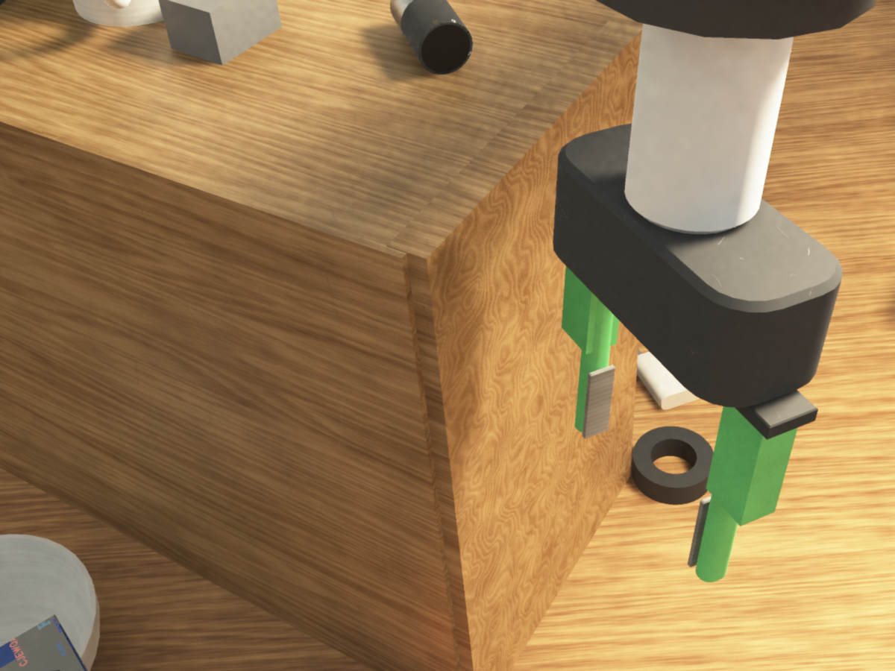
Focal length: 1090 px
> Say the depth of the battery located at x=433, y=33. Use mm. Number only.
487
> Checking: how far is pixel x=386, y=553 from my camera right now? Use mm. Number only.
568
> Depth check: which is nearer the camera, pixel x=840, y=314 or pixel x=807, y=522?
pixel x=807, y=522
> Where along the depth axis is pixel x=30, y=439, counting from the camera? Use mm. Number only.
751
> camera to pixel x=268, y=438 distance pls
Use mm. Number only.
558
